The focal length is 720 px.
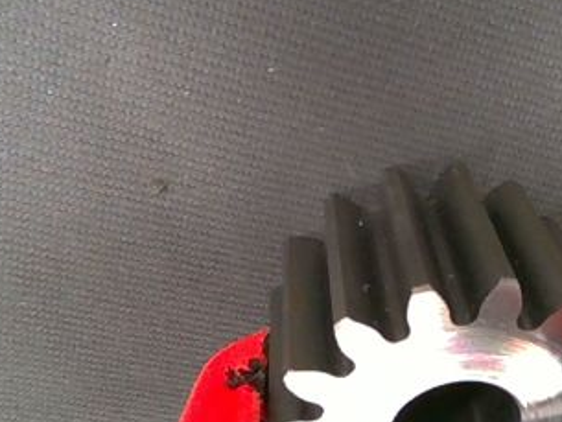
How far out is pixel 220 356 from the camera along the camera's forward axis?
90 mm

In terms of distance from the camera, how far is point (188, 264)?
0.332 feet

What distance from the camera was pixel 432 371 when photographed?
0.242 feet

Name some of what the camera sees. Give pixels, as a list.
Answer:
- smaller gear (446, 382)

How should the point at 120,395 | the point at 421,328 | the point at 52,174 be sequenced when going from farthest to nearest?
the point at 120,395 → the point at 52,174 → the point at 421,328

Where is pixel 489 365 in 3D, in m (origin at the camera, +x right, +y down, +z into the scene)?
(0.022, 0.016, 0.074)

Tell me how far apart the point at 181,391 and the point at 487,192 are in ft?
0.183

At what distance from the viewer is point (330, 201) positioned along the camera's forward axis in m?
0.093

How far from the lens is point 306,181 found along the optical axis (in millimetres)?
94

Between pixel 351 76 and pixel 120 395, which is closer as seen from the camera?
pixel 351 76

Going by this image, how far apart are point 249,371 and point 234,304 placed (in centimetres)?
1.9

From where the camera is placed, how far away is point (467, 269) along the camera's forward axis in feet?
0.252

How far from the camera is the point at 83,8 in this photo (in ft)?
0.269

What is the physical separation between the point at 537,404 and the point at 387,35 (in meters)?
0.045

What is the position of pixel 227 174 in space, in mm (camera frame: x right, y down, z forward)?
(-7, -5, 93)

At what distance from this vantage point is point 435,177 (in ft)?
0.310

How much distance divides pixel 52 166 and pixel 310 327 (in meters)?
0.038

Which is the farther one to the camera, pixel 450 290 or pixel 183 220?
pixel 183 220
